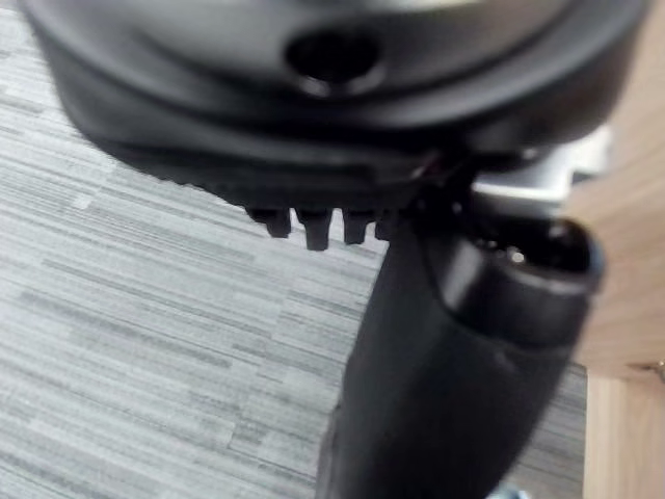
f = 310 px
Q: Find the depth of the surface at <169, 253>. (Unit: metres) Number only.
A: 0.62
Q: Find the depth of the surface at <558, 277>. (Unit: metres) Number only.
A: 0.04
Q: Find the depth of the surface at <425, 456>. (Unit: metres) Number only.
A: 0.06
Q: Find the depth of the surface at <319, 280>. (Unit: metres) Number only.
A: 0.62
Q: Find the depth of the surface at <502, 412>. (Unit: metres) Number only.
A: 0.05
Q: Find the depth of the surface at <158, 187>. (Unit: metres) Number only.
A: 0.67
Q: Compute the depth of the surface at <42, 175> in camera coordinates. (Unit: metres) Number only.
A: 0.65
Q: Measure the surface at <319, 280> to the surface at <158, 187>, straight line. (Unit: metres) Number only.
A: 0.41
